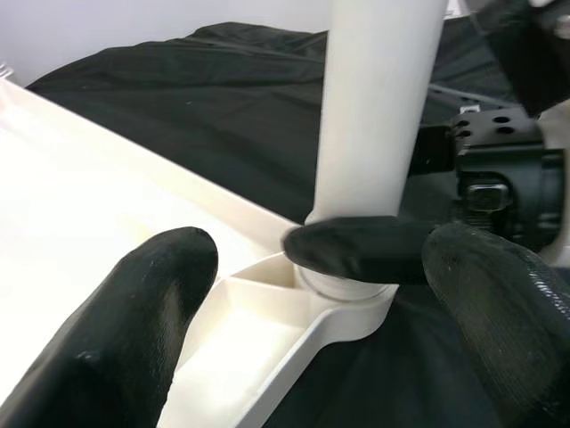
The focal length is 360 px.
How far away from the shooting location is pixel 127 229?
0.230 metres

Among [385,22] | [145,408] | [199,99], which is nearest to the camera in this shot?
[145,408]

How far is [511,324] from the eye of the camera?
65 mm

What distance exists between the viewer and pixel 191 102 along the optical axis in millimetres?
393

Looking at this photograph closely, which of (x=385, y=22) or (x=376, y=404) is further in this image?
(x=376, y=404)

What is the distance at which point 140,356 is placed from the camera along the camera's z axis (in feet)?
0.201

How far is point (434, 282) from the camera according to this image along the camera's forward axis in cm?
9.5

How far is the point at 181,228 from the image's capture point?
9.4cm

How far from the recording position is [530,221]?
12.7cm

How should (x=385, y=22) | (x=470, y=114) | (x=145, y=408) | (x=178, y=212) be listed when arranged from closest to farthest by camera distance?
(x=145, y=408) → (x=385, y=22) → (x=470, y=114) → (x=178, y=212)

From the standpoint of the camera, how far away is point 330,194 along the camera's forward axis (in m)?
0.152

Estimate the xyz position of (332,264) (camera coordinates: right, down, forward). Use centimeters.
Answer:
(1.9, 2.2, 15.0)

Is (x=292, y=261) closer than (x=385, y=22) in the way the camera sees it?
No

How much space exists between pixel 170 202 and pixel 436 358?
18.3cm

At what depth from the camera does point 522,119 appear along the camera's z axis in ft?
0.457

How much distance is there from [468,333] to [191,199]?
0.196 meters

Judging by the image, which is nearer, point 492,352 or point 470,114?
point 492,352

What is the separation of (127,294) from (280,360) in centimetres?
11.7

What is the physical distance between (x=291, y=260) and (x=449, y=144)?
0.287ft

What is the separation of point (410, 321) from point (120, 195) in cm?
20.3

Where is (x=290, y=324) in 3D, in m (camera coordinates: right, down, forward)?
(0.002, 0.055, 0.180)

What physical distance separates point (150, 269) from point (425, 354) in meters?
0.157

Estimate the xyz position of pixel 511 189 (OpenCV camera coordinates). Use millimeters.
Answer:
(79, -8, 127)
